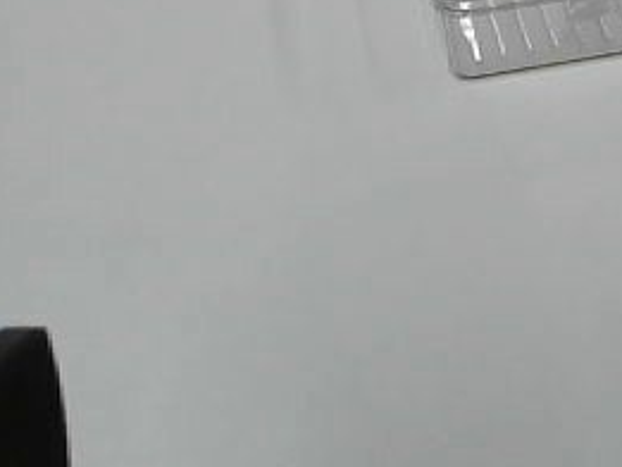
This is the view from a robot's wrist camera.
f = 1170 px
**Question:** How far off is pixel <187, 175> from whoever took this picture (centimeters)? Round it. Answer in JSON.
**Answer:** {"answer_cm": 45}

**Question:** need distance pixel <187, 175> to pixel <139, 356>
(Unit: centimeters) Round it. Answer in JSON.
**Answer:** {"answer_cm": 8}

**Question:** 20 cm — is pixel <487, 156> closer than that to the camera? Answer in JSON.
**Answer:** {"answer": false}

